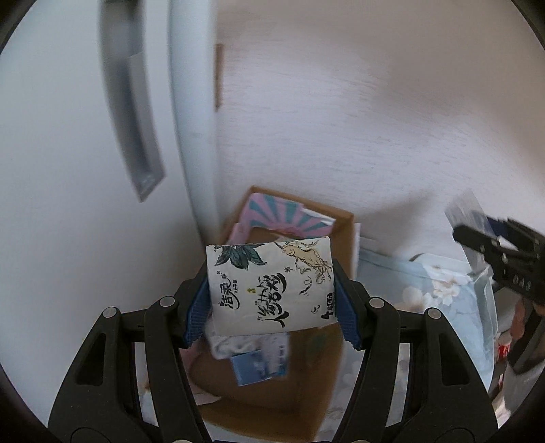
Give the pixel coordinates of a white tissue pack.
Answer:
(273,283)

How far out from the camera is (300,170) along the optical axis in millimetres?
311

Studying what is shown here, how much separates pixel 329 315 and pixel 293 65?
0.256 m

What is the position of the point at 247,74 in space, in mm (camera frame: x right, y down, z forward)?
(-31, -178, 227)

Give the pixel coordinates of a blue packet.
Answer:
(259,365)

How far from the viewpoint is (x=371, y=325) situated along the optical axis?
66 mm

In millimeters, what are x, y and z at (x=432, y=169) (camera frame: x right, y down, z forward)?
(245, -67, 246)

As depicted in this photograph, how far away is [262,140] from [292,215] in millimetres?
143

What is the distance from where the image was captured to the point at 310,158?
0.963 ft

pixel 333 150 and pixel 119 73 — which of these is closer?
pixel 119 73

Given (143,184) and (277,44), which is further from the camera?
(143,184)

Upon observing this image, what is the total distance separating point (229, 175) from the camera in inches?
13.70

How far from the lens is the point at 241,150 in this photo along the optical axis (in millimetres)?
308

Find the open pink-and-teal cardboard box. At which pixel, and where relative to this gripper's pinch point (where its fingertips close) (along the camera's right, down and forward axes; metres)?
(341,228), offset (0.120, -0.009, 0.217)

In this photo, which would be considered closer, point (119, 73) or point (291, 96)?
point (119, 73)

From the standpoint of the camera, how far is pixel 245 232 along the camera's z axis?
0.389m

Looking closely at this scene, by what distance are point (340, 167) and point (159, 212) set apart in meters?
0.278

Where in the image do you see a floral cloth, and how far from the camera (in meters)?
[443, 290], 0.358 meters

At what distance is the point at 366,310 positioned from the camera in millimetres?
73

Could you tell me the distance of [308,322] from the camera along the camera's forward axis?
0.091 m

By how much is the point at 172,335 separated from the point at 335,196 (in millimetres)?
310

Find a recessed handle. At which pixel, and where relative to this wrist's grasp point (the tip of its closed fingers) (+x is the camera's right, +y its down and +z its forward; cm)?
(136, 112), offset (-15.3, -14.9, 5.3)
